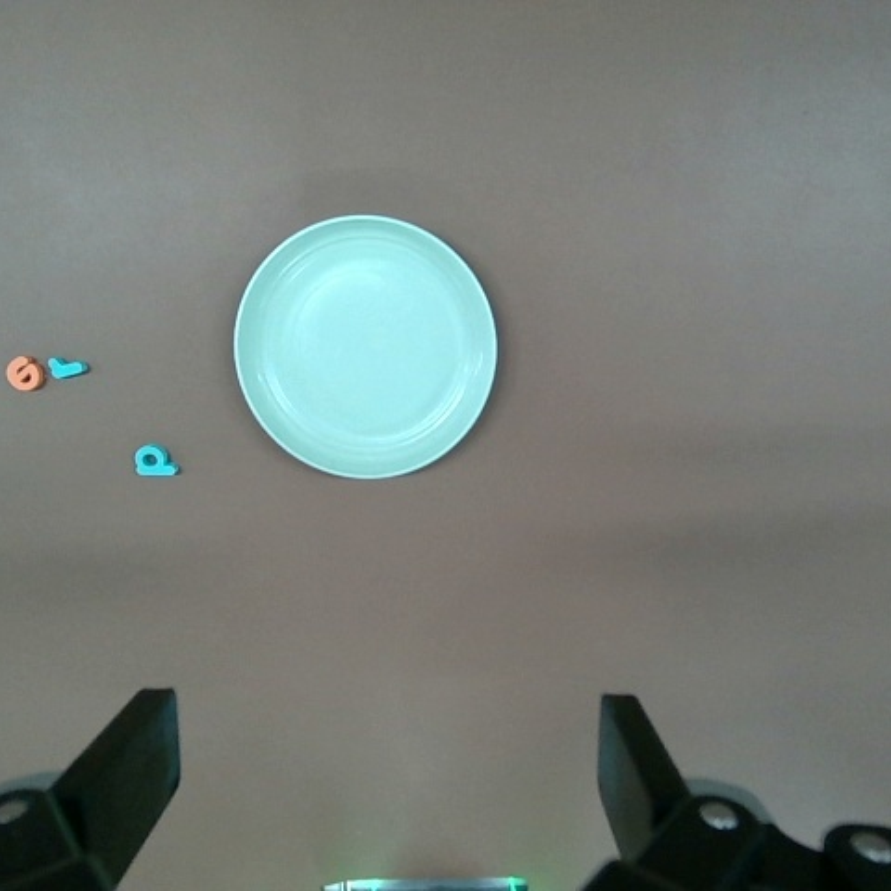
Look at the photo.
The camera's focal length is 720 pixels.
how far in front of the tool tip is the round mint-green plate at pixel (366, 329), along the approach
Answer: Approx. 41.1 cm.
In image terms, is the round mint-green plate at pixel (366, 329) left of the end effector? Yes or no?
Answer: Yes.
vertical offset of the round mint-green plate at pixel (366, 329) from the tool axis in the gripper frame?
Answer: 10.5 cm up.
